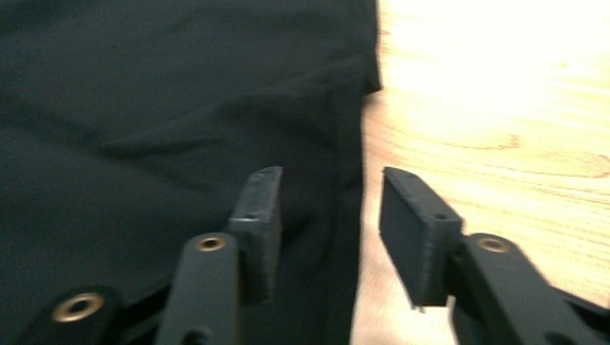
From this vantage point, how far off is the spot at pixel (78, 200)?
Measured from the camera, the spot at pixel (78, 200) is 14.2 cm away.
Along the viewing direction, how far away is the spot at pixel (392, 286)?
The estimated depth of the spot at pixel (392, 286) from the camera is 12.9 cm.
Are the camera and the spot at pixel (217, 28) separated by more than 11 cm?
Yes.
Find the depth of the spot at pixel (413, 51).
The spot at pixel (413, 51) is at a depth of 19.2 cm.
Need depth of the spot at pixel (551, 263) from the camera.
Looking through the camera, the spot at pixel (551, 263) is about 13.1 cm away.
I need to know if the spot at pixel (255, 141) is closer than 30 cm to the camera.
Yes.
